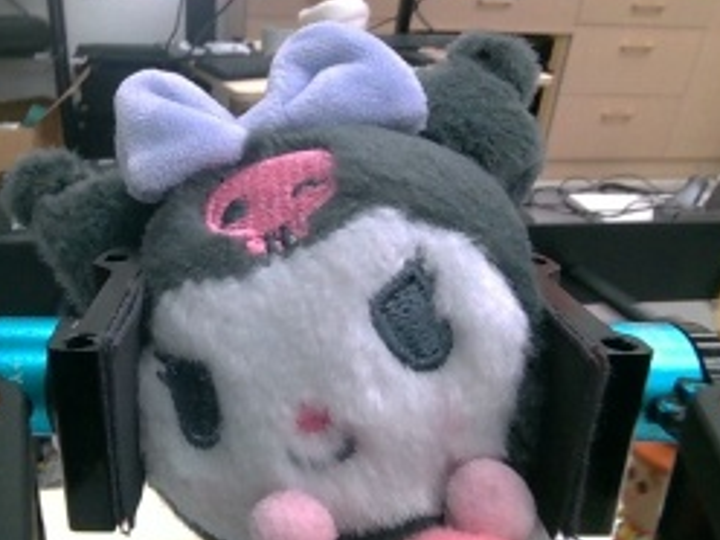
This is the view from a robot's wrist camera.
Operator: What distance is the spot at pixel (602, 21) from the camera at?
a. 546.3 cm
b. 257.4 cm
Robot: b. 257.4 cm
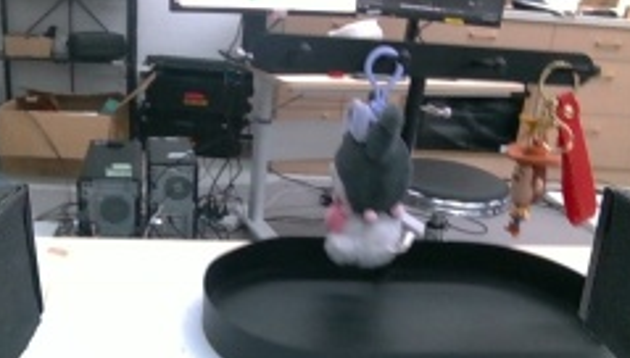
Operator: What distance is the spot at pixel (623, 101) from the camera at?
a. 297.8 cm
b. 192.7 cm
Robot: a. 297.8 cm
